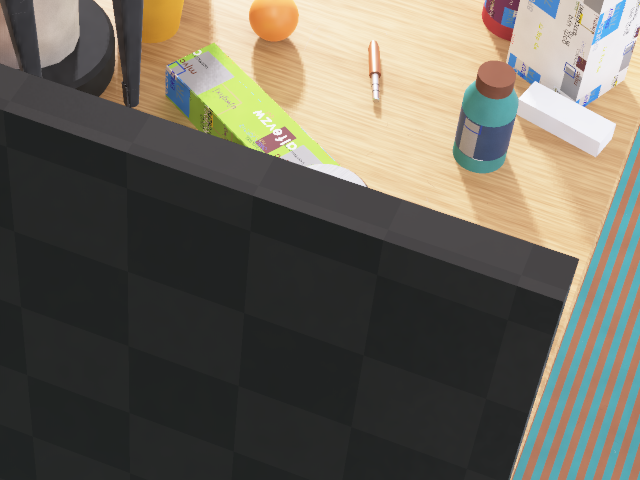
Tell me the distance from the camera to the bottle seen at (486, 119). 1.33 m
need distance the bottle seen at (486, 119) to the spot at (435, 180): 0.07 m
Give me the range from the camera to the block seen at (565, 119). 1.40 m
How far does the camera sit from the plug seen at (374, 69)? 1.43 m
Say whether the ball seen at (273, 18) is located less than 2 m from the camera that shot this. yes
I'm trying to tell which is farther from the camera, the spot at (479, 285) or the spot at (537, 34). the spot at (537, 34)
